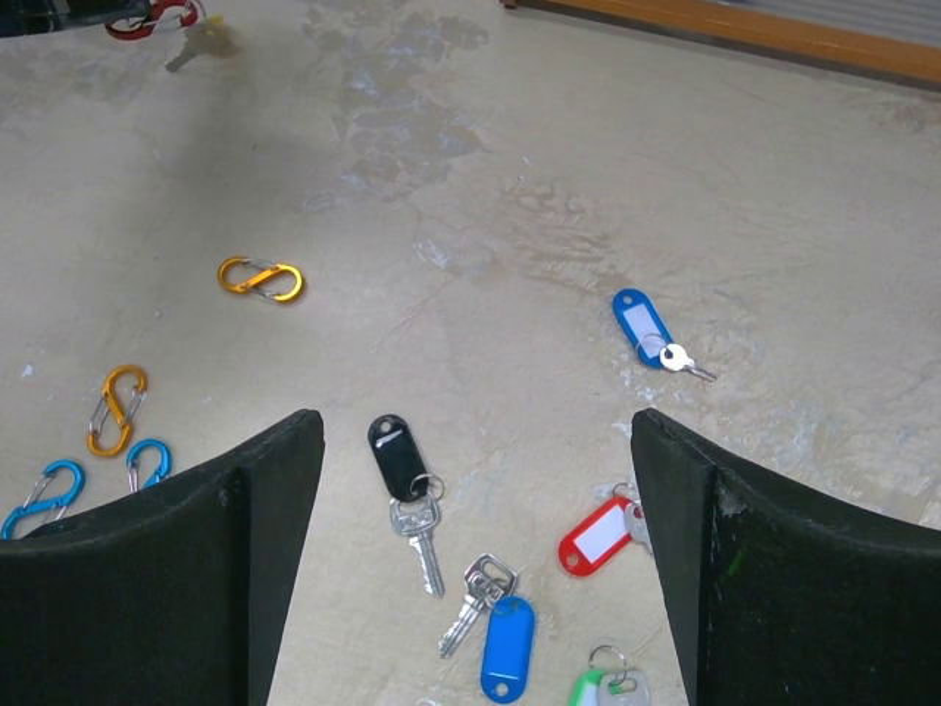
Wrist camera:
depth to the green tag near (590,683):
27.2 centimeters
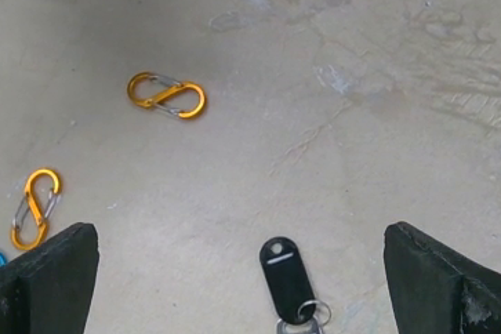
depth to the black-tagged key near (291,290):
29.2 centimeters
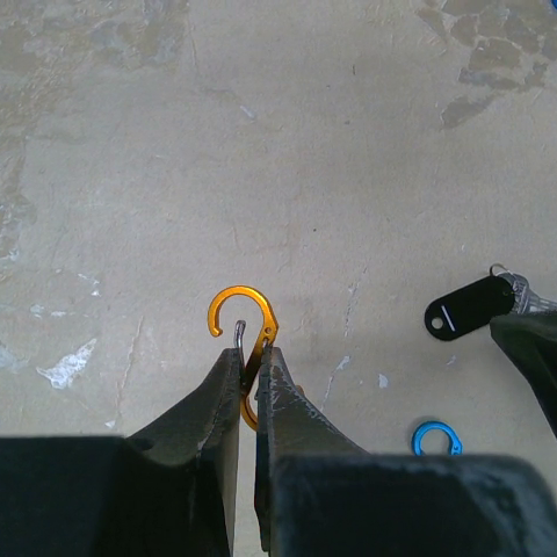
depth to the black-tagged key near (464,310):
23.1 centimeters
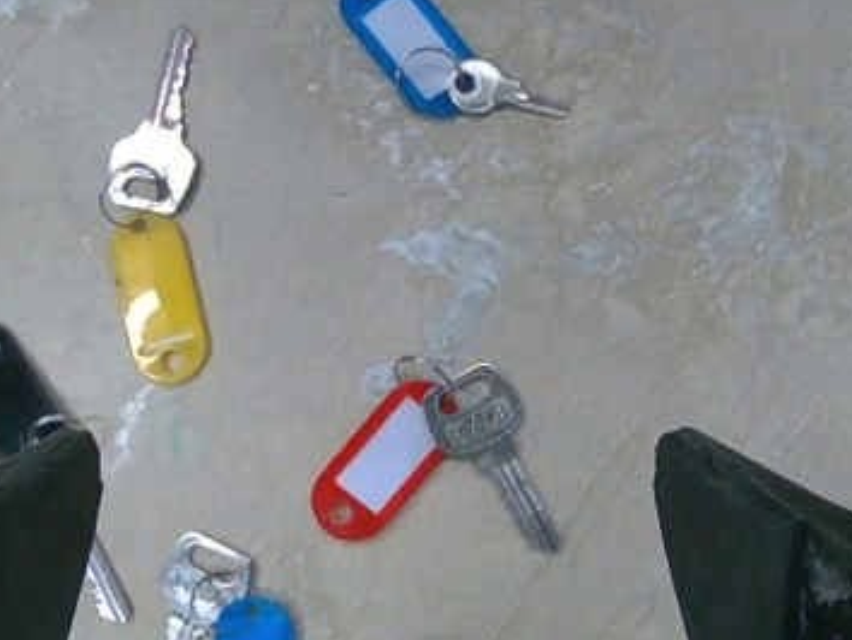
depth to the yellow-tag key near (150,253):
26.5 centimeters
